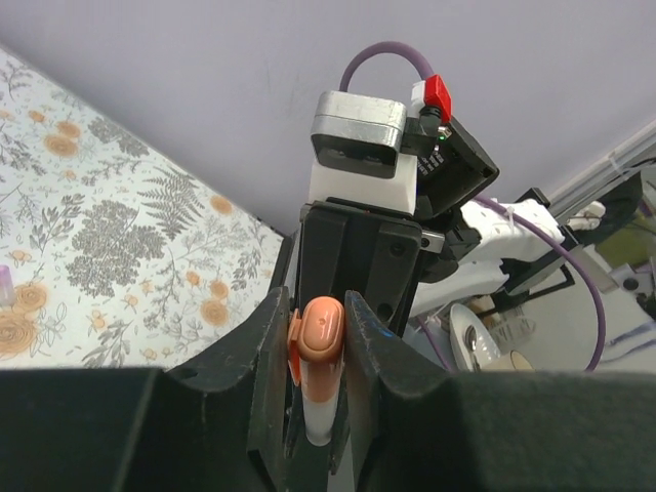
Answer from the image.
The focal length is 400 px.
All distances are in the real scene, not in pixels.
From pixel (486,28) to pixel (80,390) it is 0.65 metres.
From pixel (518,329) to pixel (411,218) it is 2.73 metres.
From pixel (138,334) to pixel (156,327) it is 0.02 metres.
